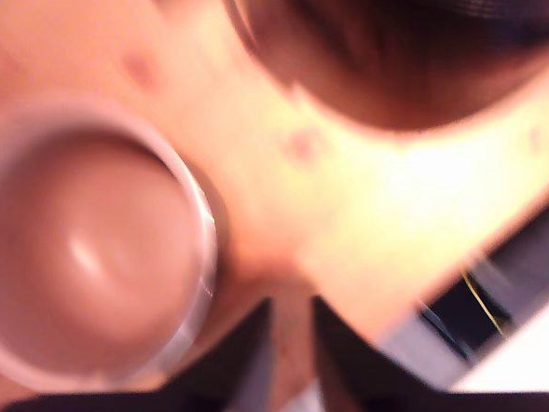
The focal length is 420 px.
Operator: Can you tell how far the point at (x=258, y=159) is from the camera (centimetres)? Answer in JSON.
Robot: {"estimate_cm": 30.9}
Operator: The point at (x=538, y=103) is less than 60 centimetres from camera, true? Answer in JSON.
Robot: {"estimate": true}
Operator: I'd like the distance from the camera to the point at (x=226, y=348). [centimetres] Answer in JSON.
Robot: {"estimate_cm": 9.7}
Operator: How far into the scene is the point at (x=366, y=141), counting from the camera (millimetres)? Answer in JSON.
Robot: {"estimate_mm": 297}
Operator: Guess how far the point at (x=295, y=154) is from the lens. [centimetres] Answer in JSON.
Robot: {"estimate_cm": 30.5}
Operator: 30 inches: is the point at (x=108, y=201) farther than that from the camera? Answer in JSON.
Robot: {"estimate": false}
